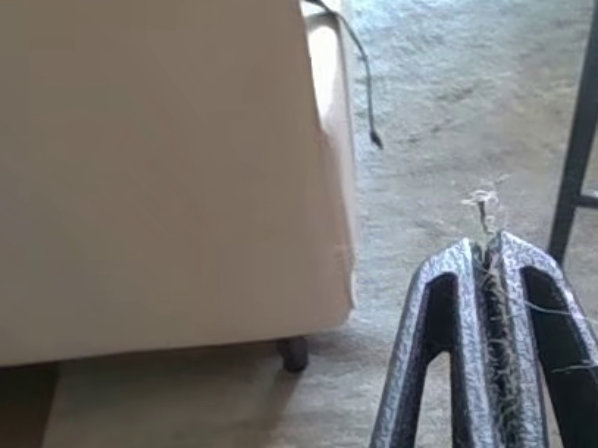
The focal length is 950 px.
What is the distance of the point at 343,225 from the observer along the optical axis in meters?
1.06

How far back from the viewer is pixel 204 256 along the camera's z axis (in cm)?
106.2

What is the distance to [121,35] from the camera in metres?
0.88

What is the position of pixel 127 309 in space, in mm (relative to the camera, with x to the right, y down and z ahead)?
(-196, 102, 1119)

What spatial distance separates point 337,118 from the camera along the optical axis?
1.07 meters

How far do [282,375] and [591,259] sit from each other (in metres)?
0.48

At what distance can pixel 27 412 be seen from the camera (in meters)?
1.32

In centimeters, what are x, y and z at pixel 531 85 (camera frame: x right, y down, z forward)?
(41.1, -24.1, 166.0)

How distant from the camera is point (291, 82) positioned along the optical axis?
0.91 metres

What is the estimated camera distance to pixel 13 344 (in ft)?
3.81

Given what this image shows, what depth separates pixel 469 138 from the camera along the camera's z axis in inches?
62.25

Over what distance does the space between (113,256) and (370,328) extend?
1.334 feet

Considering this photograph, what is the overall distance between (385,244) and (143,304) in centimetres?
44.8

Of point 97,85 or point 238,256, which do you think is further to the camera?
point 238,256

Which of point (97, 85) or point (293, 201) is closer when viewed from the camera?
point (97, 85)

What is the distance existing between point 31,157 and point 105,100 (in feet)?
0.34

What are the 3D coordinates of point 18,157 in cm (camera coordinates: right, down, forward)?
(-27.1, -6.1, 97.2)

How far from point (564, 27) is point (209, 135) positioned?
104.5 centimetres

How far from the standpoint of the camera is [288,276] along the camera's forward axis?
1.08 metres

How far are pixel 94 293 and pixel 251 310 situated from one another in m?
0.18
